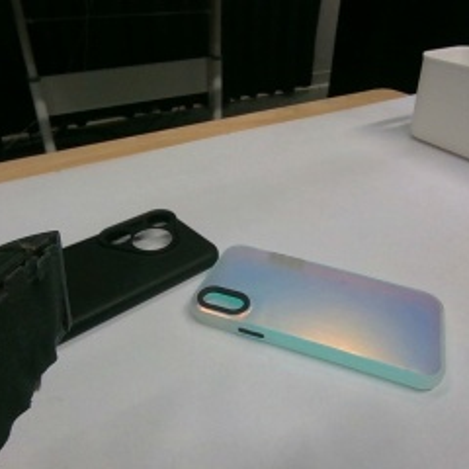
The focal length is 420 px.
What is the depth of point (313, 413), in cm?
20.6
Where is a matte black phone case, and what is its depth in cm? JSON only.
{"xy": [137, 258], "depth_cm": 28.7}
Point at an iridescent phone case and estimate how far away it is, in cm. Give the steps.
Pixel: (323, 313)
Endpoints: (208, 276), (444, 348)
Size in the image = √((444 - 208)² + (348 - 276)²) = 247 px
Real size ≈ 14.3 cm
Distance = focal length × real size / size in the image = 420 × 14.3 / 247 = 24.3 cm
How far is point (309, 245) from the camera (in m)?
0.32
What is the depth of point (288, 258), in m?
0.29
